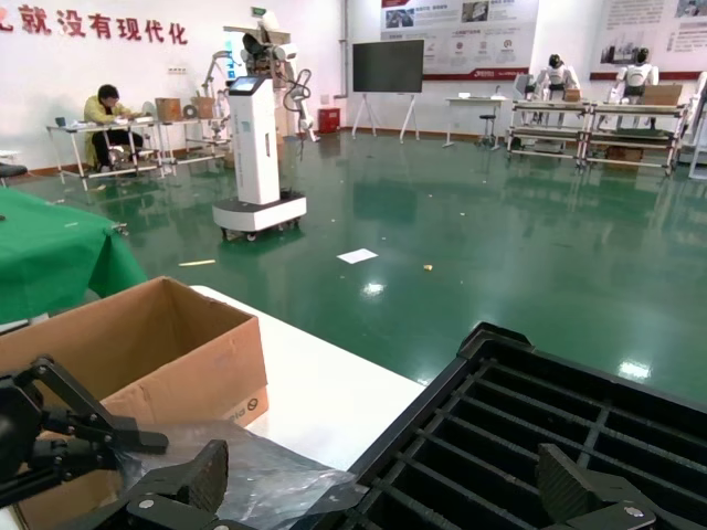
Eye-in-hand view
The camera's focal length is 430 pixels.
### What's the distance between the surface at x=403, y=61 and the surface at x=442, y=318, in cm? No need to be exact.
Somewhere around 539 centimeters.

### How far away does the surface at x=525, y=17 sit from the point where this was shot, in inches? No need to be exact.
The surface at x=525, y=17 sits about 228 inches away.

